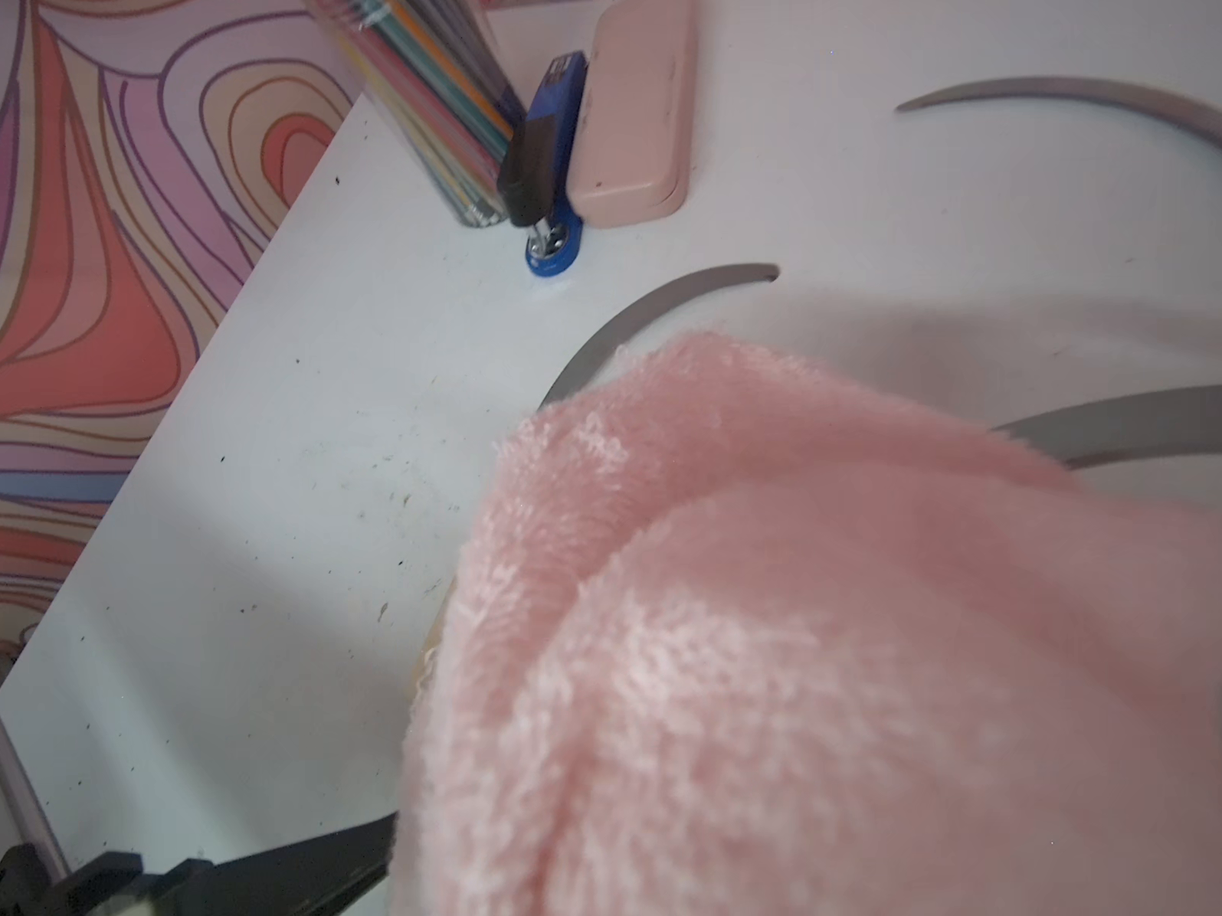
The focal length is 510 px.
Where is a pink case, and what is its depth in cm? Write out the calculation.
Pixel: (630, 148)
Edge pixels: (581, 109), (692, 117)
Apparent size = sqrt((692 - 581)^2 + (117 - 109)^2) = 111 px
Physical size: about 7.1 cm
Depth = focal length * physical size / apparent size = 510 * 7.1 / 111 = 32.6 cm
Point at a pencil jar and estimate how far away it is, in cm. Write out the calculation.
Pixel: (417, 49)
Edge pixels: (390, 119), (490, 49)
Apparent size = sqrt((490 - 390)^2 + (119 - 49)^2) = 122 px
Physical size: about 7.1 cm
Depth = focal length * physical size / apparent size = 510 * 7.1 / 122 = 29.7 cm
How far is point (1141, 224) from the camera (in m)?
0.218
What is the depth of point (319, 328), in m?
0.419
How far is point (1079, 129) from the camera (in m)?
0.240
